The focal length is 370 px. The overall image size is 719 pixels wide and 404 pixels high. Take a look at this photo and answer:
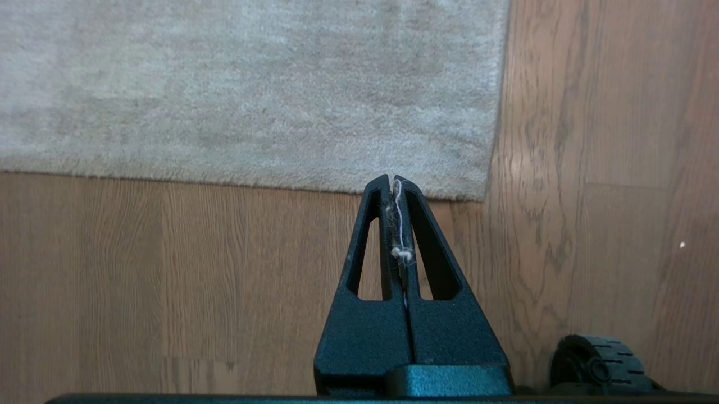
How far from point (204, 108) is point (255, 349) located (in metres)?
0.38

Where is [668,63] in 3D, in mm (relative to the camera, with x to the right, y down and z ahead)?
(457, -216, 527)

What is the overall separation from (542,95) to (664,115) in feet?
0.61

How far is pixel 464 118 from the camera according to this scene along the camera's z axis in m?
0.53

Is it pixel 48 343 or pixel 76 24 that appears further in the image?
pixel 48 343

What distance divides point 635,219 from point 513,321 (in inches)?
9.53

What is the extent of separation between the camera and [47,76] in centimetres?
52.7

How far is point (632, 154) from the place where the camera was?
539 millimetres

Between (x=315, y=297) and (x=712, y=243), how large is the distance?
2.020 feet

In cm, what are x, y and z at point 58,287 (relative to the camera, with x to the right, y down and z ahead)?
(-48.8, 12.6, 58.2)

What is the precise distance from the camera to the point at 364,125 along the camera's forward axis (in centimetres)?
53.3

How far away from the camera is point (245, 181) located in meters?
0.54

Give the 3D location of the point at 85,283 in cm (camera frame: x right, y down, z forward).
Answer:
(-44.1, 12.0, 57.9)

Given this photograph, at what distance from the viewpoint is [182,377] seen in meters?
0.58

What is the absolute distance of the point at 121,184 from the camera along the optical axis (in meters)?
0.56

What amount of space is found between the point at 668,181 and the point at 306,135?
0.55 meters

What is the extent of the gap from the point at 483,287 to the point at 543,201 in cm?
16.0

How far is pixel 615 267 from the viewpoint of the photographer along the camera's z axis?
1.819 ft

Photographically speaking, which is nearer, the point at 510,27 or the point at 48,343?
the point at 510,27

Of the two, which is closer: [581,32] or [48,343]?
[581,32]

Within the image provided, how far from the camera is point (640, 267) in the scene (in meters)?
0.55
